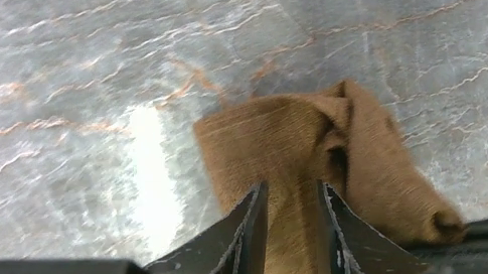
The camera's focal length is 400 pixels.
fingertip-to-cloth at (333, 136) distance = 27 millimeters
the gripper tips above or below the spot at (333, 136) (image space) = below
